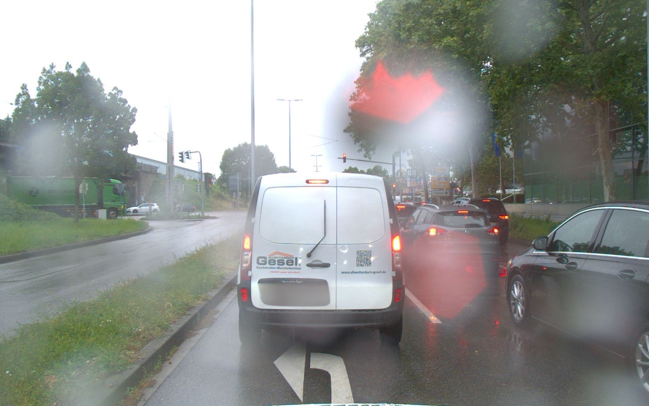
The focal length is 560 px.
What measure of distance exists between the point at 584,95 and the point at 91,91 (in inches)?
997

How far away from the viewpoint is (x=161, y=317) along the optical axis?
6041 millimetres

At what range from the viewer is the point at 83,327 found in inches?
217

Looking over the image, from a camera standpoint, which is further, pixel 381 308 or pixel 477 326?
pixel 477 326

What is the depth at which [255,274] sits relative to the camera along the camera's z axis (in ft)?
18.0

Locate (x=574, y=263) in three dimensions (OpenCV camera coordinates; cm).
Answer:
(253, 58, 560)

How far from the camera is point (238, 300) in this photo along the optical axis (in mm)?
5482

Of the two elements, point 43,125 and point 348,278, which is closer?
point 348,278

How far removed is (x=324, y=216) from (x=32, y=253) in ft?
54.1

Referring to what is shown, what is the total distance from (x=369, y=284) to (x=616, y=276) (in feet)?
7.20

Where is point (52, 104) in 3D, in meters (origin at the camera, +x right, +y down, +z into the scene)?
(-14.83, -5.14, 30.48)

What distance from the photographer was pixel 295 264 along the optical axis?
5500mm

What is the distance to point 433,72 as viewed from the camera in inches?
676

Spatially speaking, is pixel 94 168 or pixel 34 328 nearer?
pixel 34 328

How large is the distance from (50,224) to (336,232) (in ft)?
97.3

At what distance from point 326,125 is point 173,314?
2.80m

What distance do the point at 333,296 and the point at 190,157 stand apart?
2164 inches

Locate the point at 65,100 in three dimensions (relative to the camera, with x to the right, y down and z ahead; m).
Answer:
(-14.05, -5.27, 30.24)

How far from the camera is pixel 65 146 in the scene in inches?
1381

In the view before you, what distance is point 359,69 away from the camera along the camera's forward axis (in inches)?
221

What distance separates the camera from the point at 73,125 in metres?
31.6

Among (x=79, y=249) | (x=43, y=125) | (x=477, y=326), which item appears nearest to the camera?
(x=477, y=326)

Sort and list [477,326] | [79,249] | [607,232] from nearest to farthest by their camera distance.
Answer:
[607,232]
[477,326]
[79,249]
